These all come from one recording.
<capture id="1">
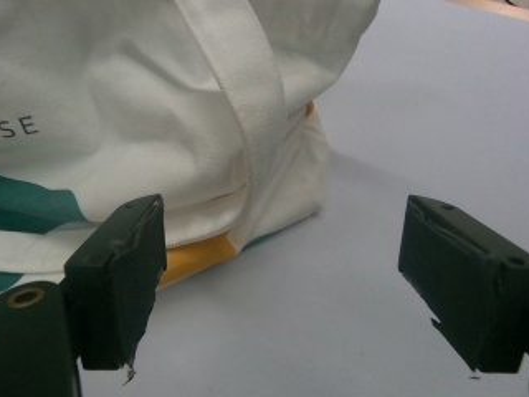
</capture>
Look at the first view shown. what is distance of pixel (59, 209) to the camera 18.5 centimeters.
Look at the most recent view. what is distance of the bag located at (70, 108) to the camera 18.0 centimeters.
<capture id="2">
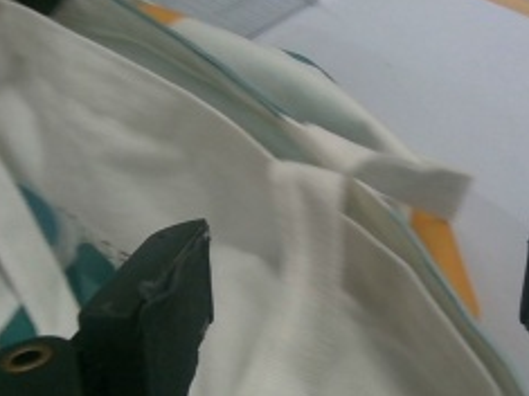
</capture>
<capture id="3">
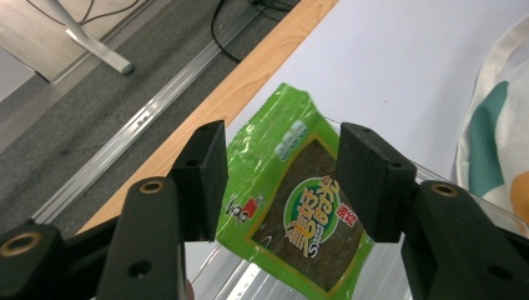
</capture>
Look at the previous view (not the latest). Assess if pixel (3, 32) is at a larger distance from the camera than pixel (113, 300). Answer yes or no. Yes.
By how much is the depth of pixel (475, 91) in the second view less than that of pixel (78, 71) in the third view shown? 96.3 centimeters.
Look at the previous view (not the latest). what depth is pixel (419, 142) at 32.3 centimeters.
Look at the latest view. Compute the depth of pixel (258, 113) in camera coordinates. 18.7 centimeters.
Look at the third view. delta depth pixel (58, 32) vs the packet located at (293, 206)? 124.8 centimeters.
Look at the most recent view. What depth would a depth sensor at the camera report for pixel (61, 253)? 6.1 centimeters.
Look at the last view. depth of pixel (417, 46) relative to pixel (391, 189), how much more 25.5 centimeters.
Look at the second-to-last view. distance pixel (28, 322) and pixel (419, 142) 25.3 centimeters.
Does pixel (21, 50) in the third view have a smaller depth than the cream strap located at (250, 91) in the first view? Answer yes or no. No.
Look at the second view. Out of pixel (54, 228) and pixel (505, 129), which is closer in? Pixel (54, 228).
